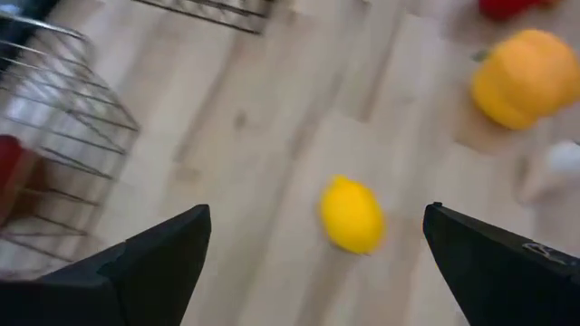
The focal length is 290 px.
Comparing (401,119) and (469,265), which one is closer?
(469,265)

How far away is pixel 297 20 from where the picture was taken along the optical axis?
13.72 inches

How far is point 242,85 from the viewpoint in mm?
326

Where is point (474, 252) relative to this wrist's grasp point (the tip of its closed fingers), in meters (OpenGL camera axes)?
(0.041, -0.005, 0.028)

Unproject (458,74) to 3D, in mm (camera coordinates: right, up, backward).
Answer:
(184, 101, -323)

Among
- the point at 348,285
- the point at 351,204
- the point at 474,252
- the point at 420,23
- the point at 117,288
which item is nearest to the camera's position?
the point at 117,288

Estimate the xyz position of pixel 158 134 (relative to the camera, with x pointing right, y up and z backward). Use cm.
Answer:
(-14.3, 3.4, -31.2)

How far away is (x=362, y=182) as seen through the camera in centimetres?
29.2

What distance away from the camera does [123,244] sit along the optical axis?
0.073 meters

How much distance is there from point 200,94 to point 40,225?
0.672ft

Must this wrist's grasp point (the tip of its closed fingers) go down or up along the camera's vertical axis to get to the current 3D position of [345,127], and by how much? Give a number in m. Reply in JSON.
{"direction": "up", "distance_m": 0.060}

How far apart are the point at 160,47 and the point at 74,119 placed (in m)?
0.124

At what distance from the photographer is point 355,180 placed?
29.3 centimetres

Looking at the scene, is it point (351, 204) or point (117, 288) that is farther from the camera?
point (351, 204)

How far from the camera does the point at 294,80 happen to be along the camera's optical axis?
1.070 ft

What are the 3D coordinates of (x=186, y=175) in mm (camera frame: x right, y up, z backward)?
(-108, -9, -298)

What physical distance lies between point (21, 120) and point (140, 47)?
15.1cm

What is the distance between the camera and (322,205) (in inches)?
10.09

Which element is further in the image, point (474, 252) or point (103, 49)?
point (103, 49)

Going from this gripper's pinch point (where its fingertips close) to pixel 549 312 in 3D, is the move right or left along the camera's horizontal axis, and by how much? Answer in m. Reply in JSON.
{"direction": "right", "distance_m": 0.044}

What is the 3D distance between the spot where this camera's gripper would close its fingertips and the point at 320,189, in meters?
0.182

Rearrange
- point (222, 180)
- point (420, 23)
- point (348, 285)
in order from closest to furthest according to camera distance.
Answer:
point (348, 285), point (222, 180), point (420, 23)

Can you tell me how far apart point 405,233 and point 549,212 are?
14.2 centimetres

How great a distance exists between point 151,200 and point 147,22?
0.726 ft

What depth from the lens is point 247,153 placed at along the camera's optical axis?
11.94 inches

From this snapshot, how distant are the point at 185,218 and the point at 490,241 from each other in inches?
3.40

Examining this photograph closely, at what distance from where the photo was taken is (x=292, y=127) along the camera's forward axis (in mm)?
310
